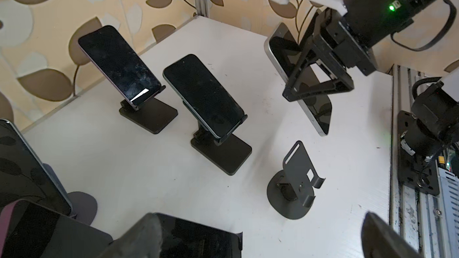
### To tow the purple-edged phone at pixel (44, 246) further from the centre of the photo, which side of it should the rope be tied to, left or right?
left

### Which half of a mirrored copy of this photo contains the purple-edged phone, right or left?
right

